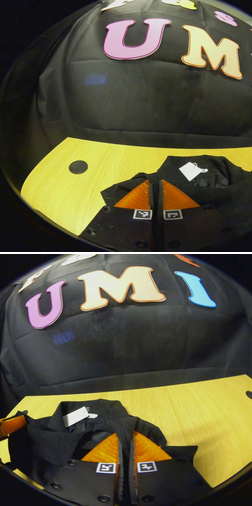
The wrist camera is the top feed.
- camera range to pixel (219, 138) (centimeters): 34.1
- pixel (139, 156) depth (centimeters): 26.0
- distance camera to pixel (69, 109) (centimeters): 47.9
